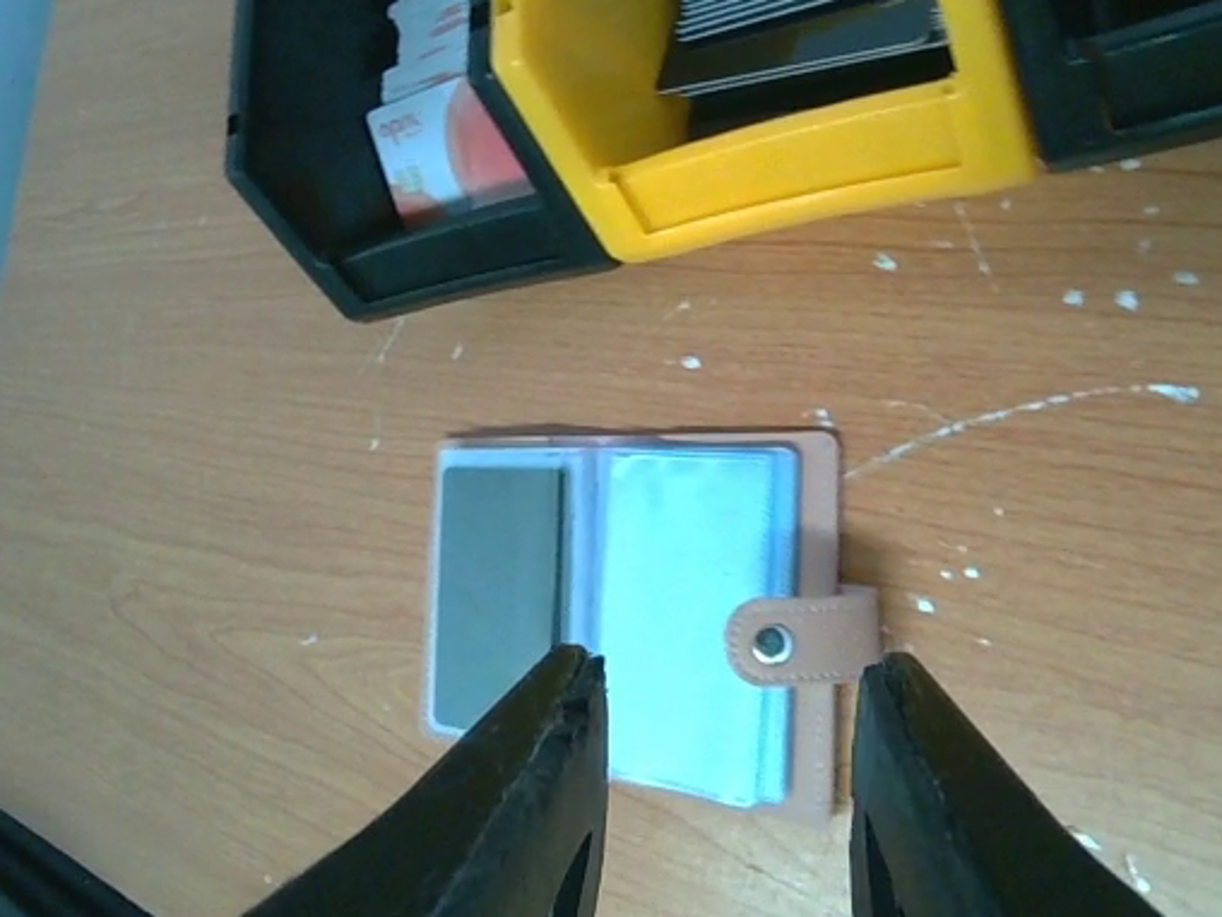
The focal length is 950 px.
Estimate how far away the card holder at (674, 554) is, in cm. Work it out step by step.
Actual size ~ 10.0 cm
Edge pixels: (647, 783), (662, 435)
Apparent size = sqrt((662 - 647)**2 + (783 - 435)**2) = 348 px
Distance from the camera = focal length * actual size / apparent size = 950 * 10.0 / 348 = 27.3 cm
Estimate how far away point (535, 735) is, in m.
0.070
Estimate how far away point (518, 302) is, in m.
0.333
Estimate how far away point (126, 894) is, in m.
0.413
